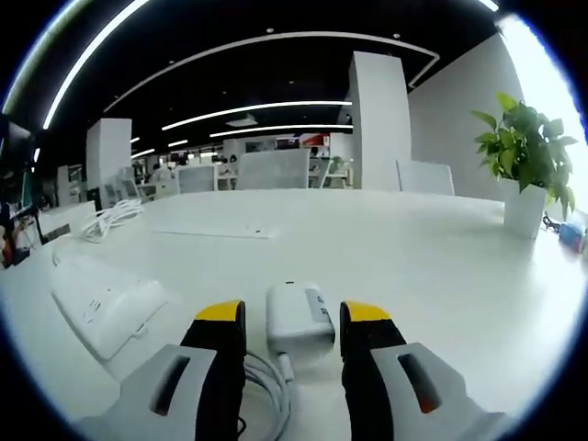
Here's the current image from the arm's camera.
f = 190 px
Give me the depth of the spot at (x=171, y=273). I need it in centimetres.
about 18.9 centimetres

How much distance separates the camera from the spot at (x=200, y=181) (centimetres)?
about 174.0 centimetres

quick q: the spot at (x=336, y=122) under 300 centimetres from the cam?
no

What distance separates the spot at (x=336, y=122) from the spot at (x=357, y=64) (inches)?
about 79.1 inches

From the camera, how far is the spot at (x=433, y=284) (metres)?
about 0.156 metres

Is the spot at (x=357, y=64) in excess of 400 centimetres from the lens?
no

